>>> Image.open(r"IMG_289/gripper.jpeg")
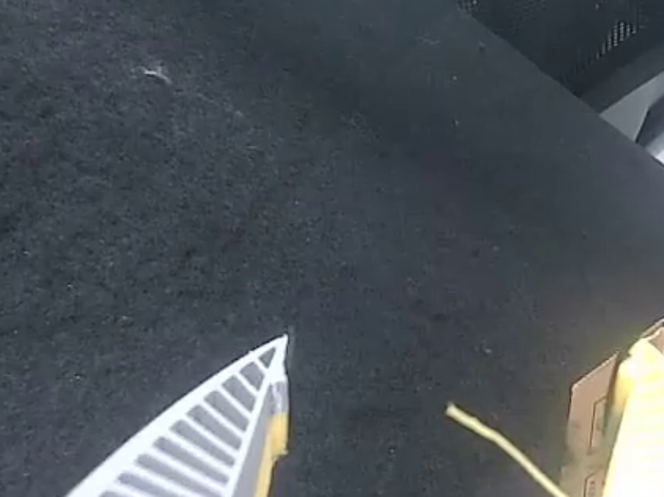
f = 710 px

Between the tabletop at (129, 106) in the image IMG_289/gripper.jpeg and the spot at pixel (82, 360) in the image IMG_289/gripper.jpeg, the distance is 10.1 centimeters.
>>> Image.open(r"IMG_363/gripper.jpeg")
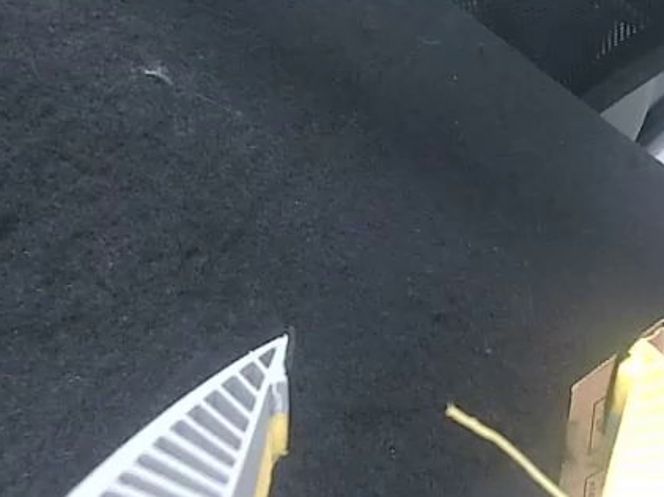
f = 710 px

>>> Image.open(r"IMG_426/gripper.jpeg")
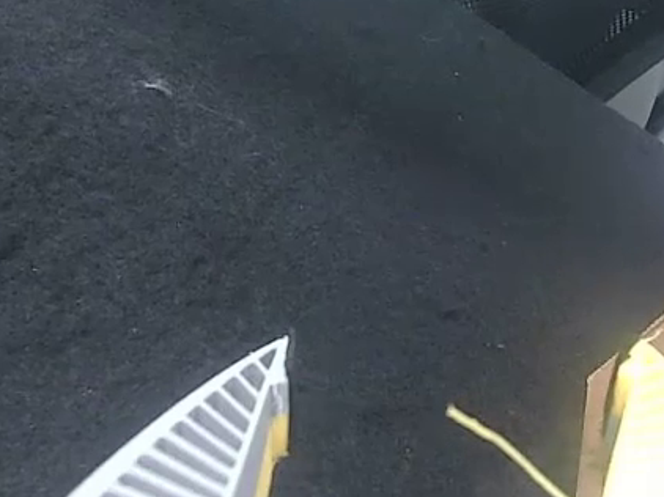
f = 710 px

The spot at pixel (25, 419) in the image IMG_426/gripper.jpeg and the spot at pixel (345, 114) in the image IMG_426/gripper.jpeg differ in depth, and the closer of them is the spot at pixel (25, 419) in the image IMG_426/gripper.jpeg.
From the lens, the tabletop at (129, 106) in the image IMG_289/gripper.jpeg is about 26.1 centimeters away.
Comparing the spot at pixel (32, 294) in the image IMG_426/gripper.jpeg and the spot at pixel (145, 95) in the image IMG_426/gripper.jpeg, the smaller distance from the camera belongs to the spot at pixel (32, 294) in the image IMG_426/gripper.jpeg.
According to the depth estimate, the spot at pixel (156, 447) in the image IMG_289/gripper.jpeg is 10.2 centimeters from the camera.
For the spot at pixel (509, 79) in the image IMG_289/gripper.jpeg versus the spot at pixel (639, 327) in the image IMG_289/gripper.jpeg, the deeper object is the spot at pixel (509, 79) in the image IMG_289/gripper.jpeg.
